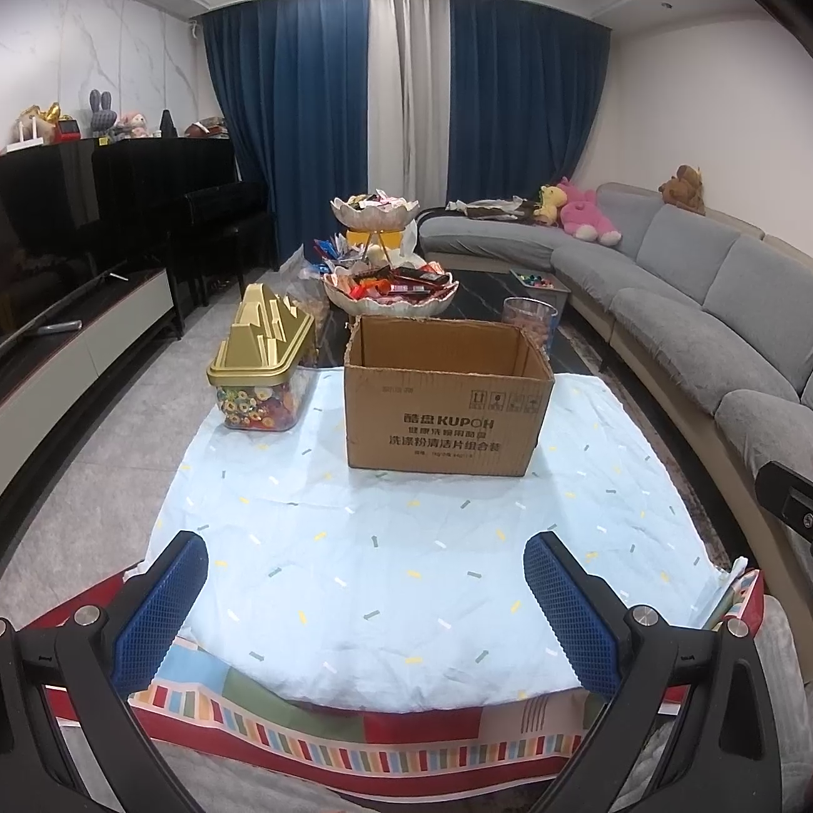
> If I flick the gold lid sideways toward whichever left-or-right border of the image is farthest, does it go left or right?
Right
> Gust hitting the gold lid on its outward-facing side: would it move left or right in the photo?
Right
